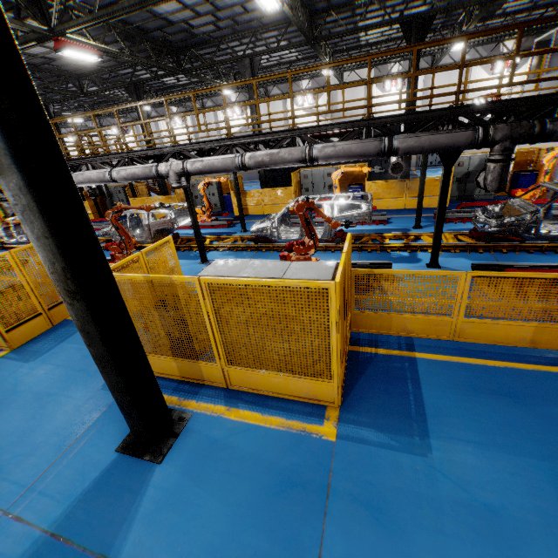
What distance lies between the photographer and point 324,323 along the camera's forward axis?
403 cm

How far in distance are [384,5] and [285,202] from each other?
1021cm

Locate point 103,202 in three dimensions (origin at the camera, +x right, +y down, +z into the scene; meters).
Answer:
(-14.07, -6.11, 22.34)

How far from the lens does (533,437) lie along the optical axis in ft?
12.2

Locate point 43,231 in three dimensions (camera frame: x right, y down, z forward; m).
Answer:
(-2.33, -0.47, 2.76)

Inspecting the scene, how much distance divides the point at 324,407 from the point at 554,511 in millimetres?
2720

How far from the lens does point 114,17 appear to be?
8.90 meters

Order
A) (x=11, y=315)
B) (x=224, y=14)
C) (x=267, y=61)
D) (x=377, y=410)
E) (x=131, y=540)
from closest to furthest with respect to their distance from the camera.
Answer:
(x=131, y=540) < (x=377, y=410) < (x=11, y=315) < (x=224, y=14) < (x=267, y=61)

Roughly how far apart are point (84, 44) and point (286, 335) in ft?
45.7

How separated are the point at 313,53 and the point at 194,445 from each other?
24.4 m

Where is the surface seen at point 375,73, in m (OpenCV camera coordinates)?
(8.79, -18.74, 25.47)

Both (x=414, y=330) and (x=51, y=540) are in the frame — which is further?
(x=414, y=330)

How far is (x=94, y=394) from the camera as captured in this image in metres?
5.32

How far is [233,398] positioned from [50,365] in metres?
4.55

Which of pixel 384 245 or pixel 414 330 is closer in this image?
pixel 414 330

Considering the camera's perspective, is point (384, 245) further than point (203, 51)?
No

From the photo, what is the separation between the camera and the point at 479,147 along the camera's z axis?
648 cm

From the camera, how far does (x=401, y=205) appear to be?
14.8 meters

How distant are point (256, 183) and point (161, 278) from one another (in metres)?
29.0

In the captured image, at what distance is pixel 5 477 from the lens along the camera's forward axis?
159 inches

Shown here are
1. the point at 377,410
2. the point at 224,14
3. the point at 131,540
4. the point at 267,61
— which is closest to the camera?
the point at 131,540

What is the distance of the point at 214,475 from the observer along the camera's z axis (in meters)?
3.75

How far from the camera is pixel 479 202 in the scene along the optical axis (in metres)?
12.0
